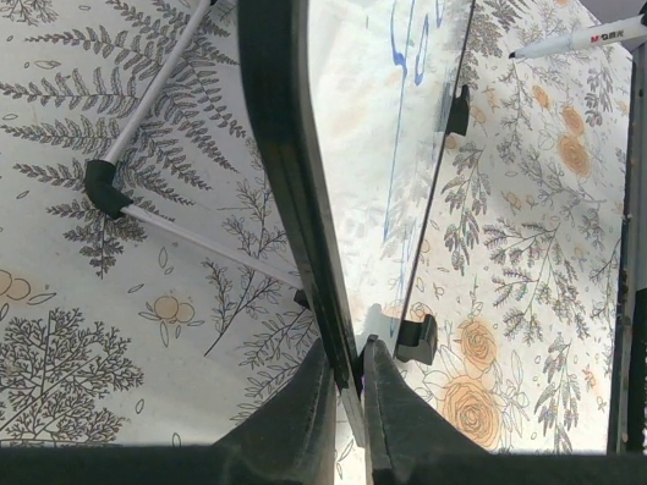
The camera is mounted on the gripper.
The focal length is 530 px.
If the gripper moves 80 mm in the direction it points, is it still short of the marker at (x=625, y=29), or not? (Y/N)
Y
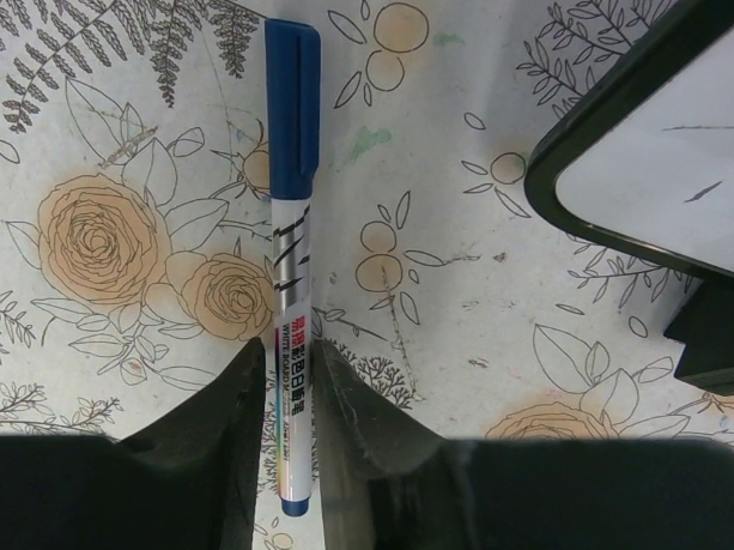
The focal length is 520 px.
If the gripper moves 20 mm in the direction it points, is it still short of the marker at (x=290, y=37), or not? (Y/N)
Y
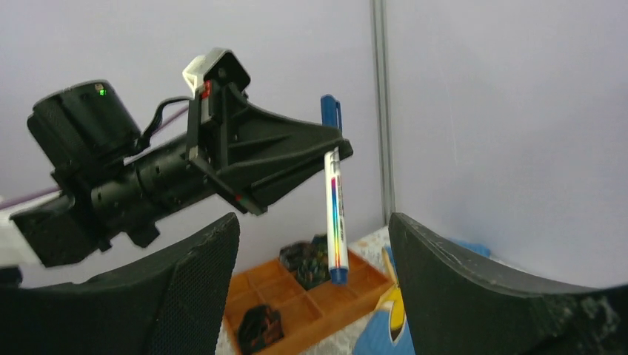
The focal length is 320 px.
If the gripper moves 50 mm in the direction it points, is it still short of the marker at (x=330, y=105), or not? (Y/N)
Y
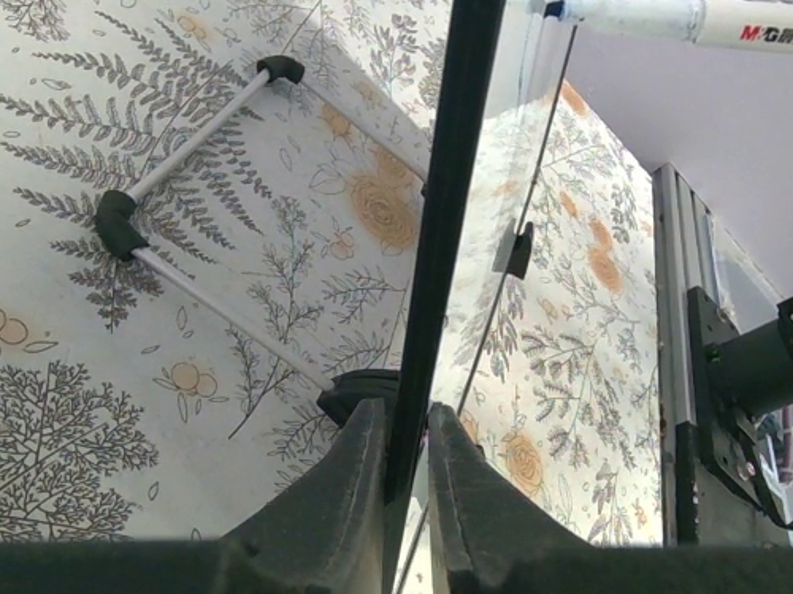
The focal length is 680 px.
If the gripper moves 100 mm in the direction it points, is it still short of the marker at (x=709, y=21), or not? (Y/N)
N
